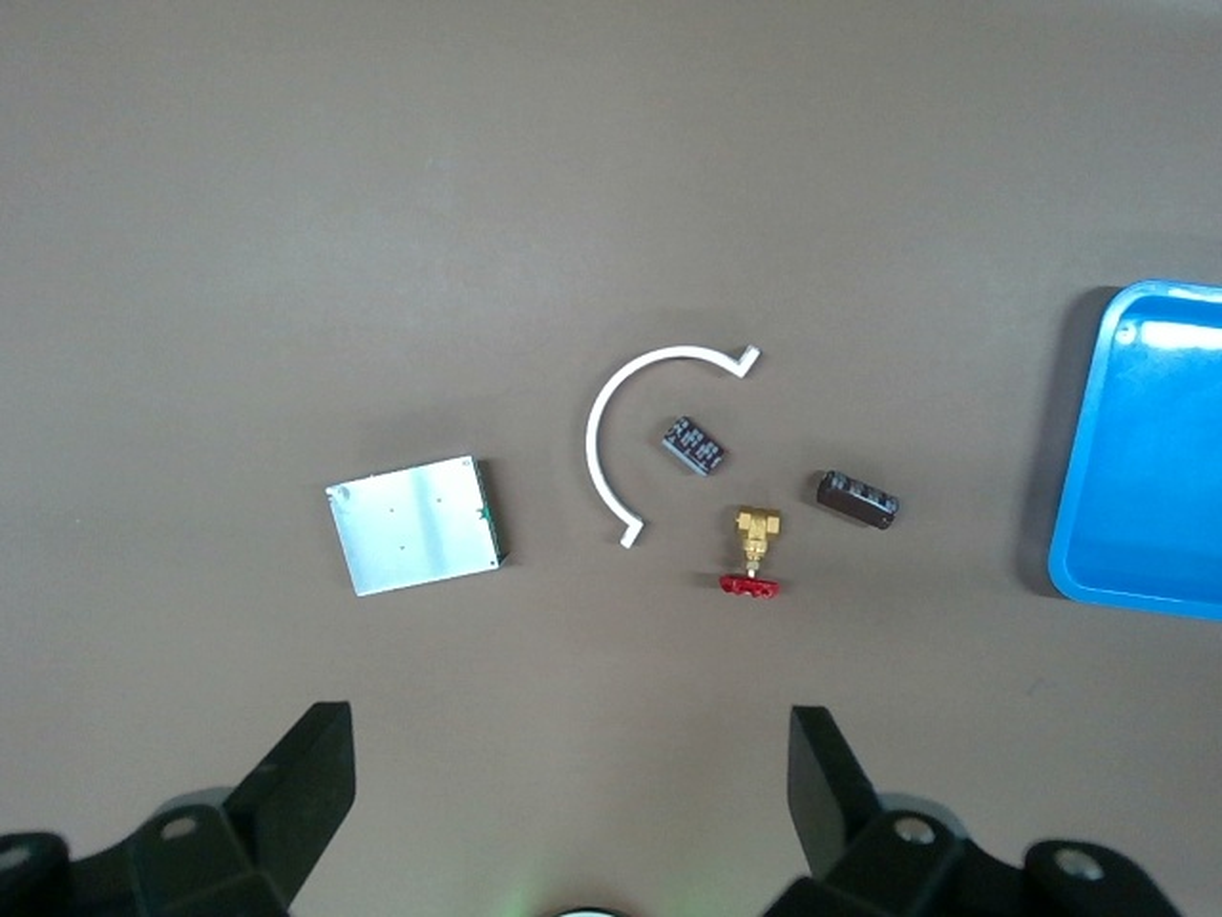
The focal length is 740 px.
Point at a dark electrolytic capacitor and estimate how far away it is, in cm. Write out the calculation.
Position in the image: (842, 491)
Opposite edges: (819, 483), (894, 516)
Span in pixels = √((894 − 819)² + (516 − 483)²) = 82 px
Actual span ≈ 6.8 cm
Depth = focal length × actual span ÷ span in pixels = 740 × 6.8 ÷ 82 = 61.4 cm
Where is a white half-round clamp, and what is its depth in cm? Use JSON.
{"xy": [736, 367], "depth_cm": 60.6}
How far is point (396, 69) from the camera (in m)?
0.604
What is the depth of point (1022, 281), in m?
0.605
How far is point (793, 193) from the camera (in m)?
0.604
